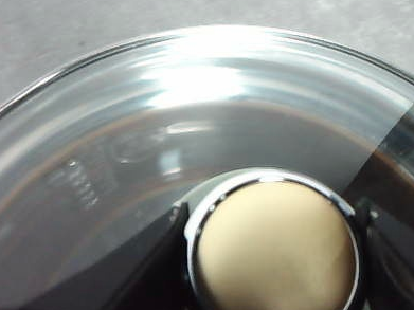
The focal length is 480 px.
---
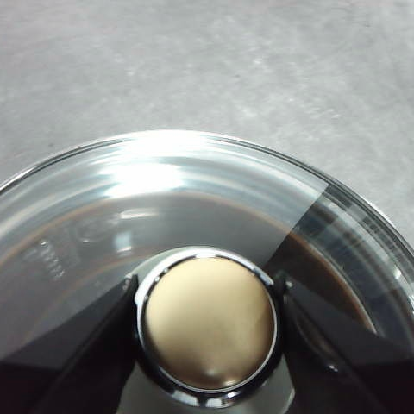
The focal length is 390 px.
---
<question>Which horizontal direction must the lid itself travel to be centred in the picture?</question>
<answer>right</answer>
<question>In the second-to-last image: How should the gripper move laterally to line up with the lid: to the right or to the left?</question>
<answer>left</answer>
